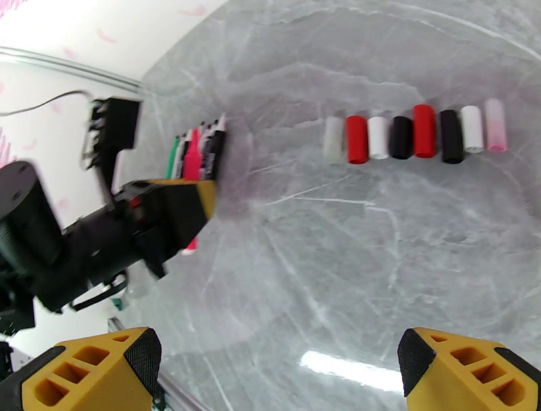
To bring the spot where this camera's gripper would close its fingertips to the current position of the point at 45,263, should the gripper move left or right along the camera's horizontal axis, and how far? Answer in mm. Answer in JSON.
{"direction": "left", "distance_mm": 164}

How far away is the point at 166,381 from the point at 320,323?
380 millimetres

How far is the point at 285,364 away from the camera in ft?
0.827

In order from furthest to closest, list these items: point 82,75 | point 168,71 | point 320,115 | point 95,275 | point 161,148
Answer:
point 82,75 > point 168,71 > point 161,148 > point 320,115 > point 95,275

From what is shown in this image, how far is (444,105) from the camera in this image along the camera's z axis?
18.1cm

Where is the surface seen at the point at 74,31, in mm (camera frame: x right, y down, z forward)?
(-507, -439, 449)

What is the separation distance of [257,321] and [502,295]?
0.774ft

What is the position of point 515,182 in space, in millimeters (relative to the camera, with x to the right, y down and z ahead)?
(162, -17, 140)

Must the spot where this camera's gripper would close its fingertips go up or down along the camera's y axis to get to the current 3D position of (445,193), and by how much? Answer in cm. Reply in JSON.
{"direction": "up", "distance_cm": 5.9}

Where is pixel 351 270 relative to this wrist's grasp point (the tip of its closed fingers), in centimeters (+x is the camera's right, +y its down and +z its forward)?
(5.7, 0.2, 13.2)

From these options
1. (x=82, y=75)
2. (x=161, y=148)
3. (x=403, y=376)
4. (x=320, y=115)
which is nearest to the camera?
(x=403, y=376)

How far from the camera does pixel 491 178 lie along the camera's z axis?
6.01 inches

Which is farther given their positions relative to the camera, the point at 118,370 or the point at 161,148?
the point at 161,148

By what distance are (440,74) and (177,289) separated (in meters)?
0.430

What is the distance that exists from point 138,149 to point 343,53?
1.755 feet

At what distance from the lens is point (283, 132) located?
293 mm

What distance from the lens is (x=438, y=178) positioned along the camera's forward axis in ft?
0.598

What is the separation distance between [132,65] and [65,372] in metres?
0.838

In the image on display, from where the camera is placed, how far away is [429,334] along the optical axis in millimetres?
80

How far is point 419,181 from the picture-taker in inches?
7.58

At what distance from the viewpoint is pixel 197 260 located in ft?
1.221

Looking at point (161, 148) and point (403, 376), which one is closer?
point (403, 376)

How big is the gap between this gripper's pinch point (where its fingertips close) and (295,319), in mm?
173

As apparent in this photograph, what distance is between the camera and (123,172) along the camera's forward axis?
681 millimetres

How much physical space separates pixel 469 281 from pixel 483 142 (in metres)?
0.098

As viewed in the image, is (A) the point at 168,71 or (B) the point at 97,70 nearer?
(A) the point at 168,71

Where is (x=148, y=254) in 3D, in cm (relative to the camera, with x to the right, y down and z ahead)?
(-10.0, 3.6, 20.4)
